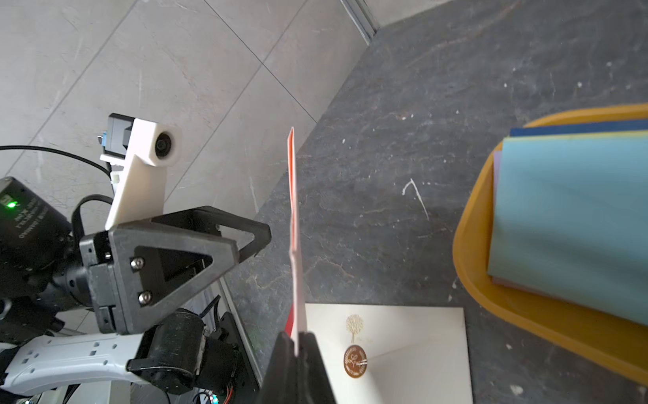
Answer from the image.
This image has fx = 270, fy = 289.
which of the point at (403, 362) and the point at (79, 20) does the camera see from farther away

the point at (79, 20)

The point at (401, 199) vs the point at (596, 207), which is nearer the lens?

the point at (596, 207)

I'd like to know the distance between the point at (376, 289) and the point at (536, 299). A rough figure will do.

about 0.15 m

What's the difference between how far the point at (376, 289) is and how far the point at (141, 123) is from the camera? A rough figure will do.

about 0.16 m

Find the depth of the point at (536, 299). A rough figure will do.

about 0.23 m

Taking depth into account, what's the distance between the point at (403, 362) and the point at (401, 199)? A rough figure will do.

about 0.18 m

